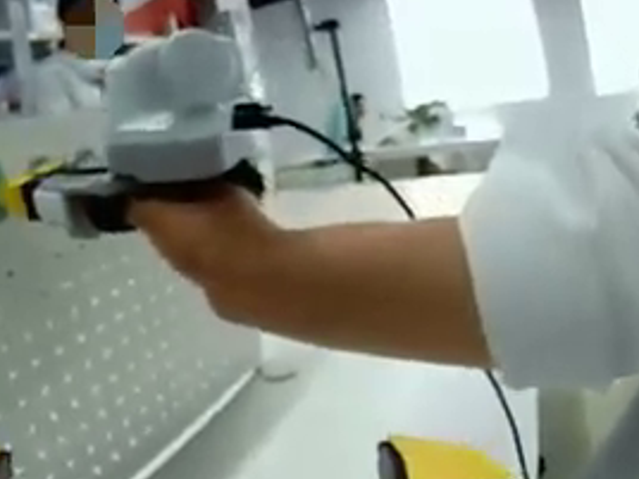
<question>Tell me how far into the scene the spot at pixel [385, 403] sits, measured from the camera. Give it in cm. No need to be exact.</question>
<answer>58 centimetres.</answer>
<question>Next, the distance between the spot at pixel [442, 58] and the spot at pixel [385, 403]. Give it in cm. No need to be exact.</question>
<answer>527 centimetres.</answer>
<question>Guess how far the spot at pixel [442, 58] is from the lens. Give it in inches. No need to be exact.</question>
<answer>205 inches.</answer>
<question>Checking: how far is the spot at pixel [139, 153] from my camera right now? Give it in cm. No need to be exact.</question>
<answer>24 centimetres.</answer>
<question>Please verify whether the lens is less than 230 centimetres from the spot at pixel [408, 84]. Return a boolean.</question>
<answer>False</answer>
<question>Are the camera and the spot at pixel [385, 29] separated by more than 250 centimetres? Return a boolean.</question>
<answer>True</answer>
